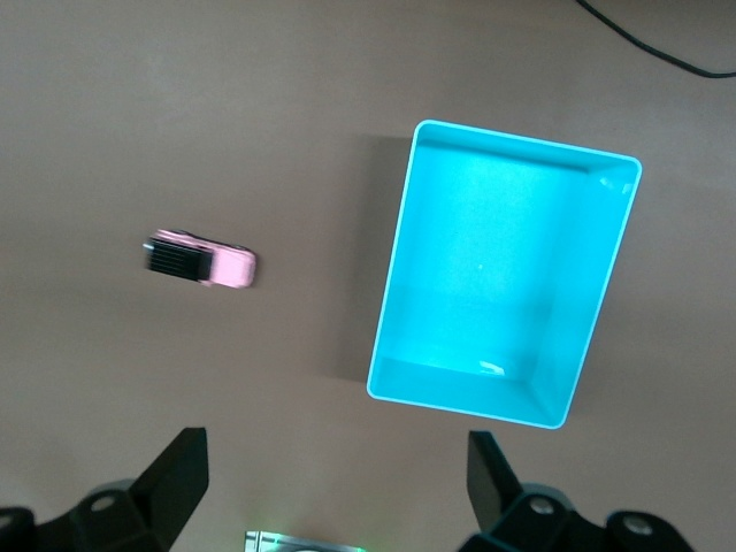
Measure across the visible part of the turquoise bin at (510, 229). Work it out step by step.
Actual size ≈ 25.7 cm
Opposite edges: (391, 256), (603, 296)
Apparent size = √((603 - 391)² + (296 - 256)²) = 216 px
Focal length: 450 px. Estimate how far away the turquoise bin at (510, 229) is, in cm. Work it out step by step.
Depth = focal length × actual size / apparent size = 450 × 25.7 / 216 = 53.5 cm
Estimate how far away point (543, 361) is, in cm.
58.9
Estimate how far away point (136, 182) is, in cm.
58.4
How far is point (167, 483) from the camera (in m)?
0.120
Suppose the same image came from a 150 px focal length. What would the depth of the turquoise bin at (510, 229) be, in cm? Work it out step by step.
Depth = focal length × actual size / apparent size = 150 × 25.7 / 216 = 17.8 cm
